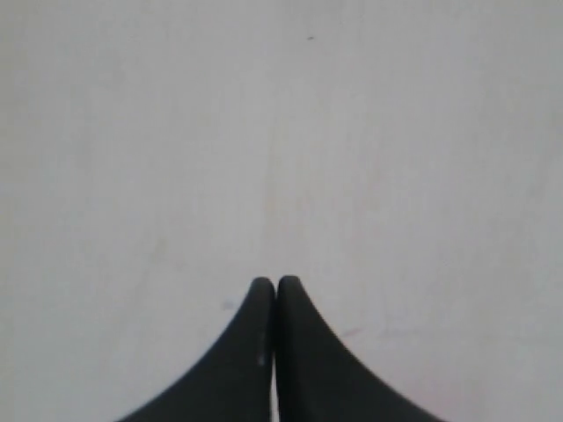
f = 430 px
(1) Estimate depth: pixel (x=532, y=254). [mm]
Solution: The depth is 183 millimeters.
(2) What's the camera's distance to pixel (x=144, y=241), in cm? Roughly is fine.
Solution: I'd say 16 centimeters.
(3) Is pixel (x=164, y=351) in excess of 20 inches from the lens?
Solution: no
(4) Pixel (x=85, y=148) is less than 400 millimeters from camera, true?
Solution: yes
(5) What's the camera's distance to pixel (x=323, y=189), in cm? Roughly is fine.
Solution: About 17 centimeters from the camera.
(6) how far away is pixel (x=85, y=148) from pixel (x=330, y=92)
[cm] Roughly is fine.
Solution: Around 9 centimeters, point to point.
